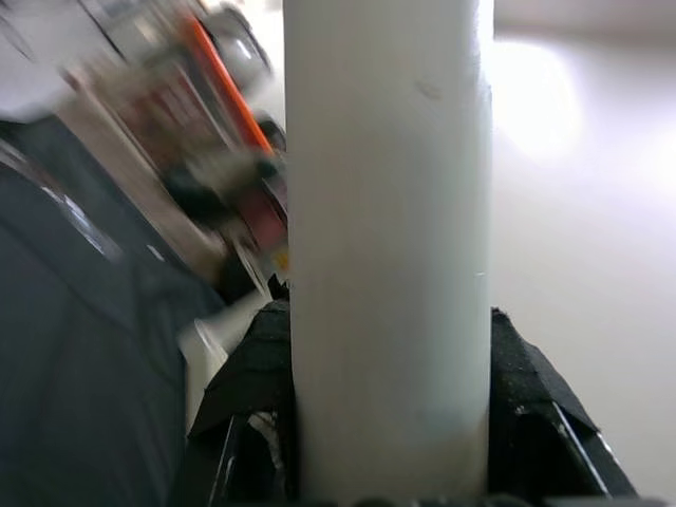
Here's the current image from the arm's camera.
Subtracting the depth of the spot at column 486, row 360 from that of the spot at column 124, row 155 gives ninety-one centimetres.
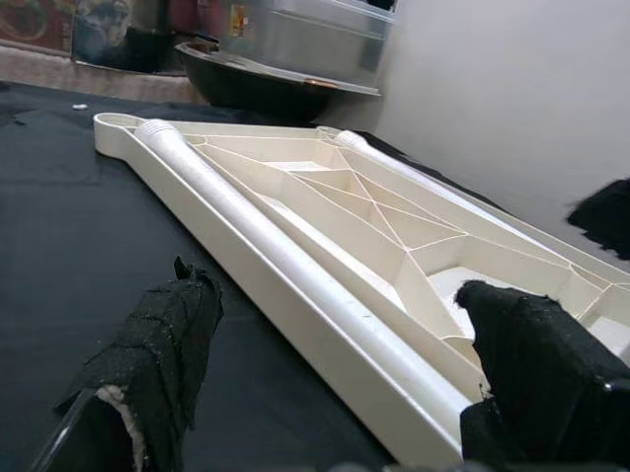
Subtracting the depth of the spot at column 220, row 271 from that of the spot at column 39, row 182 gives six centimetres.
